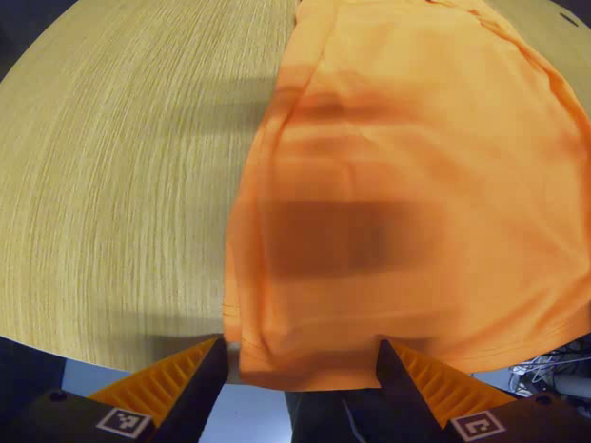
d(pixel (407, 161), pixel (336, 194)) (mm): 50
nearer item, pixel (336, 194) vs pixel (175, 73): pixel (336, 194)
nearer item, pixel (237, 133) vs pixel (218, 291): pixel (218, 291)
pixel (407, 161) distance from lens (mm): 168
